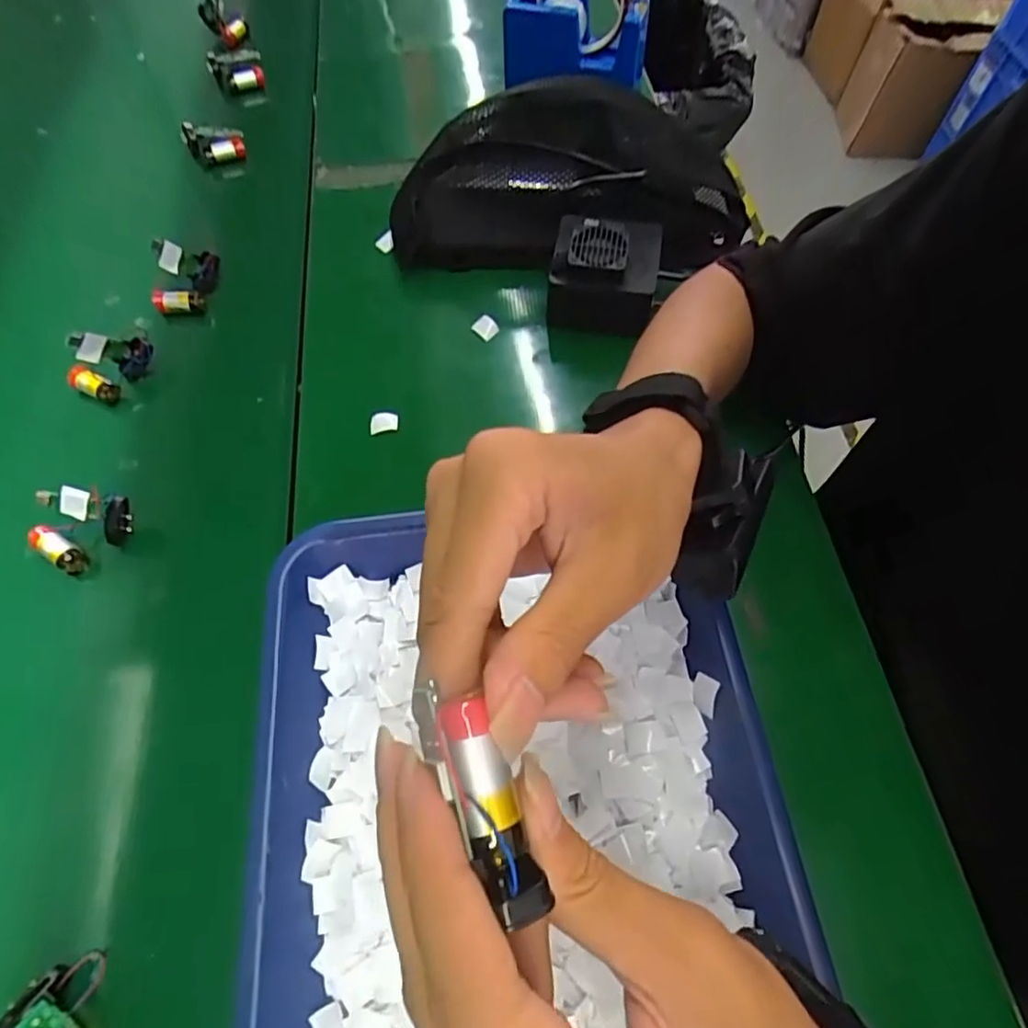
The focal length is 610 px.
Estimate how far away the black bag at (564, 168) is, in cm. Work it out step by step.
Endpoints: (390, 210), (748, 217)
Real size ≈ 30.1 cm
Size in the image = √((748 − 390)² + (217 − 210)²) = 358 px
Distance from the camera = focal length × real size ÷ size in the image = 610 × 30.1 ÷ 358 = 51.3 cm
